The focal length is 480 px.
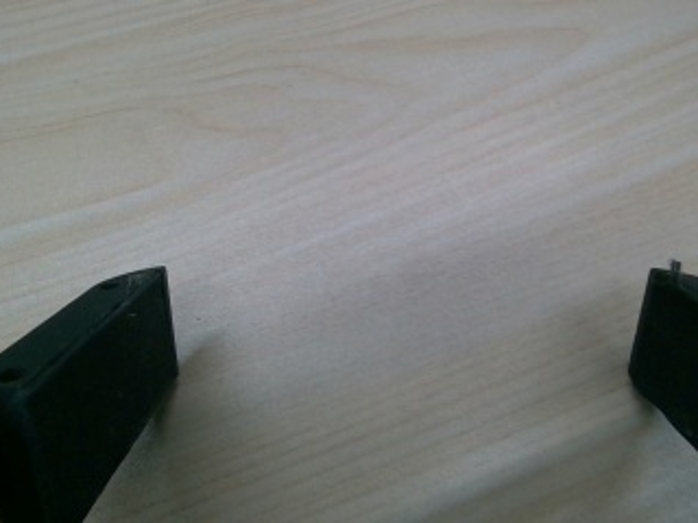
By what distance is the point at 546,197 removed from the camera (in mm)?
115

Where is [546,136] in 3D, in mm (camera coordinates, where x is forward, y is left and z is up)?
(123, -52, 33)

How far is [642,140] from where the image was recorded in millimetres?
121

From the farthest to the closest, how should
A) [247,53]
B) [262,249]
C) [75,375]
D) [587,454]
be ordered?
[247,53] > [262,249] > [587,454] > [75,375]

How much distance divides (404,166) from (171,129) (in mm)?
64

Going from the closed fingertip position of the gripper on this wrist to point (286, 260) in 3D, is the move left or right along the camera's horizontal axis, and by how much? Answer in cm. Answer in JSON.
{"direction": "left", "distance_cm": 2.7}

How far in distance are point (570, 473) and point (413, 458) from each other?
3.0 cm

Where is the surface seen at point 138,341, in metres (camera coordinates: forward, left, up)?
(0.076, 0.034, -0.013)

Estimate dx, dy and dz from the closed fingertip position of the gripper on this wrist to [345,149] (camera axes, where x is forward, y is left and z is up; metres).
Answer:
(0.011, 0.013, 0.037)

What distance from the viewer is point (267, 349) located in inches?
4.00

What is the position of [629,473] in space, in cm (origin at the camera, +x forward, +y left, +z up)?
(8.7, -5.3, -4.0)

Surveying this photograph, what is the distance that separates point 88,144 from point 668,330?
0.456ft

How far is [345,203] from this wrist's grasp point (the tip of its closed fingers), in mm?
26

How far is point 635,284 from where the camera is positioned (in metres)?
0.104

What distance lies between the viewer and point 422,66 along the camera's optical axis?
13.6cm

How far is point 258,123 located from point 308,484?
0.091 m

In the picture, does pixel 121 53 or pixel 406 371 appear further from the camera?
pixel 121 53

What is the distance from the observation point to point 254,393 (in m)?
0.098

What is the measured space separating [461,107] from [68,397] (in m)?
0.112

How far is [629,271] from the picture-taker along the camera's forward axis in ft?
0.346

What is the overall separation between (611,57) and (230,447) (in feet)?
0.475

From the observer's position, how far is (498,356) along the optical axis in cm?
9.8

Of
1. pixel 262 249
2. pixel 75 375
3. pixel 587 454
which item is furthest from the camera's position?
pixel 262 249

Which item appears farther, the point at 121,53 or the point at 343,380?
the point at 121,53

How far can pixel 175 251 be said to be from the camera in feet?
0.371

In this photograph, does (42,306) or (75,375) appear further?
(42,306)

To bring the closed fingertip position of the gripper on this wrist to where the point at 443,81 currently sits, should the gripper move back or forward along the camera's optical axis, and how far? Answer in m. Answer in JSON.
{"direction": "forward", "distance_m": 0.020}
